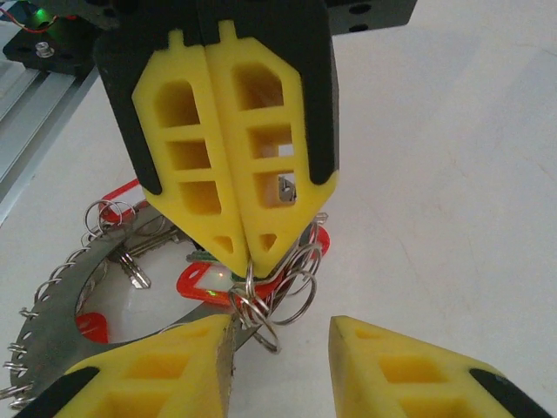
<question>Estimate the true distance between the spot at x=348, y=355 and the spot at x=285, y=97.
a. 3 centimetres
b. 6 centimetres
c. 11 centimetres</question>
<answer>b</answer>
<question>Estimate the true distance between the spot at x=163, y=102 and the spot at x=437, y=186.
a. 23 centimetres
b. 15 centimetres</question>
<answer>a</answer>
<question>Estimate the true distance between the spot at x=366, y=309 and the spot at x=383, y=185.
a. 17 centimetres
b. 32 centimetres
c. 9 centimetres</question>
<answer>c</answer>
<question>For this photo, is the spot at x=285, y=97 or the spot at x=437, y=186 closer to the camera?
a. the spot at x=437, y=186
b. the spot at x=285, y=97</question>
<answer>b</answer>
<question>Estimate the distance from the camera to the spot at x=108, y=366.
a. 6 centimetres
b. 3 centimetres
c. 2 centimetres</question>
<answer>a</answer>
